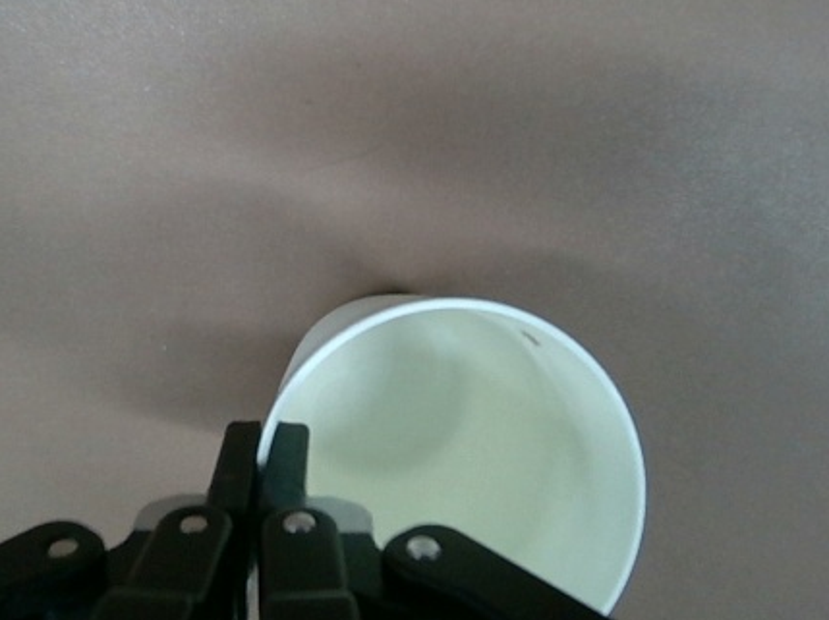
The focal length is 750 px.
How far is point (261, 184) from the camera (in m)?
0.22
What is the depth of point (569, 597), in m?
0.10
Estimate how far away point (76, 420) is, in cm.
23.5
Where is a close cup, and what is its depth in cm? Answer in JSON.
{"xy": [453, 412], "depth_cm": 21.7}
